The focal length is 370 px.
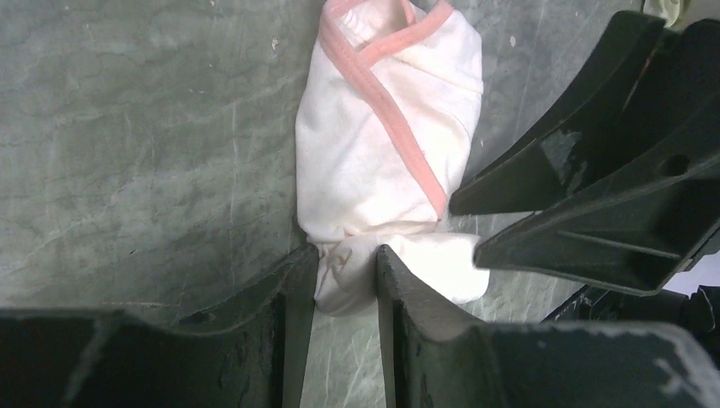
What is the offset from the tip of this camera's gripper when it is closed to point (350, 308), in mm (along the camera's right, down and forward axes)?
(3, 25, 2)

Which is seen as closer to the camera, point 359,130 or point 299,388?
point 299,388

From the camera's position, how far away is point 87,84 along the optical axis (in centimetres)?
9.8

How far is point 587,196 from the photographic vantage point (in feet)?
0.48

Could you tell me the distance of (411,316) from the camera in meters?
0.07

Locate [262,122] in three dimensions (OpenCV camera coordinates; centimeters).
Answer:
(-3.4, -3.0, 13.1)

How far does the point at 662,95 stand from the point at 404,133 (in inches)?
4.48

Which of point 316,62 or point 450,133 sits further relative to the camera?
point 450,133

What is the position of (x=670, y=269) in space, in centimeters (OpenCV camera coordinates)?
(13.2, 2.7, 15.4)

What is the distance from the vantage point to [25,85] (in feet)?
0.30

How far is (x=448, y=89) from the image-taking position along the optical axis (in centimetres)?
17.1

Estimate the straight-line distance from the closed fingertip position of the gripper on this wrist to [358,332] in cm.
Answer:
5.3

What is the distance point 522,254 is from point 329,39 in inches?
4.73

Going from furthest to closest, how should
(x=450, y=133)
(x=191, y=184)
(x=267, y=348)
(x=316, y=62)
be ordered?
1. (x=450, y=133)
2. (x=316, y=62)
3. (x=191, y=184)
4. (x=267, y=348)

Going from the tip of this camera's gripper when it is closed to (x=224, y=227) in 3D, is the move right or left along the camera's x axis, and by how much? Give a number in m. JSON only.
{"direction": "left", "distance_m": 0.041}

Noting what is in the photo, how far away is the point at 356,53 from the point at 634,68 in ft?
0.41

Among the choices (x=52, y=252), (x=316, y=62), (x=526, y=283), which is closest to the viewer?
(x=52, y=252)

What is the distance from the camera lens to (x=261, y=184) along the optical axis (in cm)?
13.5

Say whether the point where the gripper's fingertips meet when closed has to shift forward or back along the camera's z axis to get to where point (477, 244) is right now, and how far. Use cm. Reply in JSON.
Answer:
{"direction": "forward", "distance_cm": 2.2}

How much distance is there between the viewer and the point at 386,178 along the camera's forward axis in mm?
153

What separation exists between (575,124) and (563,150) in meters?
0.01

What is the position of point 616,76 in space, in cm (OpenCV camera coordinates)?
(11.6, -5.8, 16.2)

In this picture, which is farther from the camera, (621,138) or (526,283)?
(526,283)

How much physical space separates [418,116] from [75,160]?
0.417ft

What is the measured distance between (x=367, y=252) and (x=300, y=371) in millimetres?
53

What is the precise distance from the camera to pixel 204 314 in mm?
78

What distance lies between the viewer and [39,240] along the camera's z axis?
0.316ft
